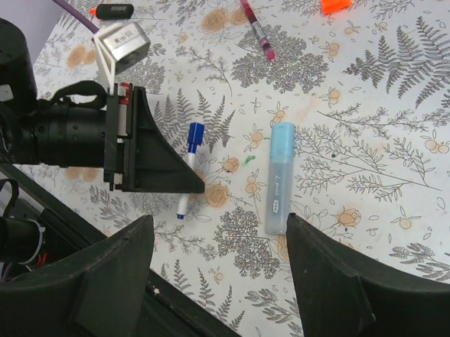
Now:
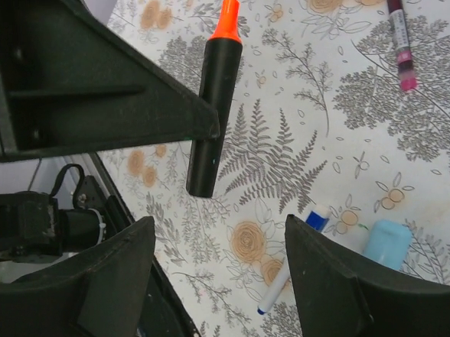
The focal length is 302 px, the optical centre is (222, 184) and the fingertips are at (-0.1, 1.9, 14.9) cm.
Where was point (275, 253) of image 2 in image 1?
[213, 181]
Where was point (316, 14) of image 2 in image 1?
[209, 33]
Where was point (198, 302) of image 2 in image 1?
[155, 251]
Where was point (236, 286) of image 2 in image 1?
[186, 220]
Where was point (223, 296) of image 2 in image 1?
[177, 233]
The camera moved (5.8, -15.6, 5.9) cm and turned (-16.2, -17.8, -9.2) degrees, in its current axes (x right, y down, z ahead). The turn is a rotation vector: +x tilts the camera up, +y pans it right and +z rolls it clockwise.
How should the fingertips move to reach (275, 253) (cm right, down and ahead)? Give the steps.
Match in image 1: (213, 181)
Lens distortion: small
Without the rotation = (213, 181) rotated by (16.2, 17.8, 9.2) degrees = (319, 97)
Shift in y = 97 - 253 = -156 px
Pixels from centre = 97 - 184 = -87 px
Depth = (focal length * move down - pixels from centre * move ahead) / shift = (302 * (-15.6) - (-87) * 5.9) / (-156) = (-4711.2 - (-513.3)) / (-156) = -4197.9 / (-156) = 26.9 cm
Right of the camera = (x - centre x) * depth / focal length = (275 - 222) * 26.9 / 302 = 4.7 cm
Down from the camera = (y - centre y) * depth / focal length = (253 - 184) * 26.9 / 302 = 6.1 cm
From the fingertips = (right, down, depth) - fingertips = (4.7, 6.1, 26.9) - (-0.1, 1.9, 14.9) = (4.8, 4.2, 12.0) cm
Between the fingers? no
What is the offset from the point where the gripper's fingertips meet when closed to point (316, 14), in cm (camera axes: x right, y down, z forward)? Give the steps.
Match in image 1: (209, 33)
Lens distortion: small
Without the rotation = (209, 33) rotated by (16.2, 17.8, 9.2) degrees = (354, -101)
Shift in y = -101 - 14 = -115 px
Pixels from centre = -101 - 184 = -285 px
Depth = (focal length * move down - pixels from centre * move ahead) / shift = (302 * (-15.6) - (-285) * 5.9) / (-115) = (-4711.2 - (-1681.5)) / (-115) = -3029.7 / (-115) = 26.3 cm
Right of the camera ≈ 8.3 cm
Down from the camera ≈ -15.0 cm
From the fingertips = (right, down, depth) - fingertips = (8.3, -15.0, 26.3) - (-0.1, 1.9, 14.9) = (8.4, -16.9, 11.4) cm
Between the fingers? no
